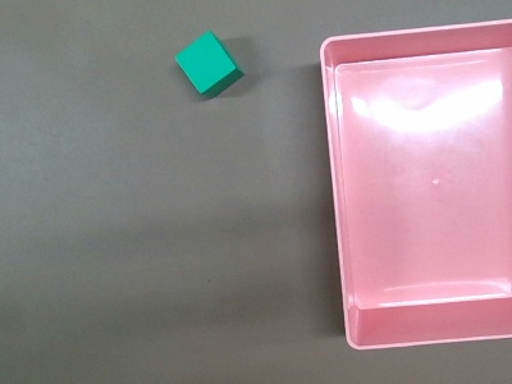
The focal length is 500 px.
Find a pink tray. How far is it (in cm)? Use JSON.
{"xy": [451, 117], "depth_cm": 57.8}
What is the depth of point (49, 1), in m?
0.572
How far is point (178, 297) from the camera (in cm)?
63.1
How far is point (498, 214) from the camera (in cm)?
59.6
